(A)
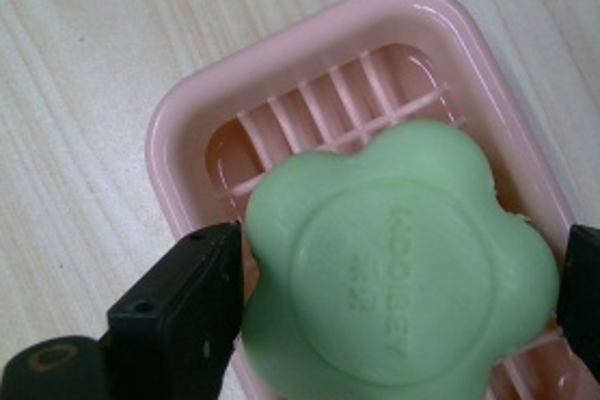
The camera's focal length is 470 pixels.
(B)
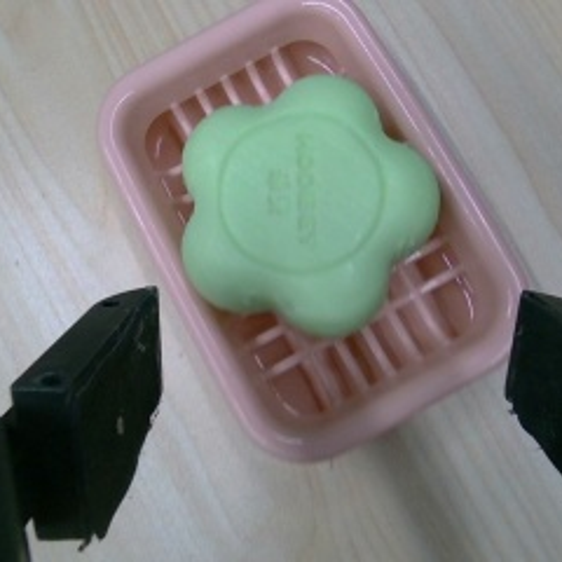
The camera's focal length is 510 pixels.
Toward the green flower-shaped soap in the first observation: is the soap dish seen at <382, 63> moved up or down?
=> Down.
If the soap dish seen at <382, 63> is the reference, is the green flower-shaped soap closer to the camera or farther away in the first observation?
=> Closer.
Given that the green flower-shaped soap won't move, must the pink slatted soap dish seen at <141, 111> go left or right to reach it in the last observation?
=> Right.
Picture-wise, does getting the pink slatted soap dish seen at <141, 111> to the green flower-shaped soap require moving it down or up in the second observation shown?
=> Down.
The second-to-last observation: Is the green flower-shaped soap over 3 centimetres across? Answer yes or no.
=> Yes.
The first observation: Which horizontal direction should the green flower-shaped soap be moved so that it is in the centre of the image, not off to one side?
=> Left.
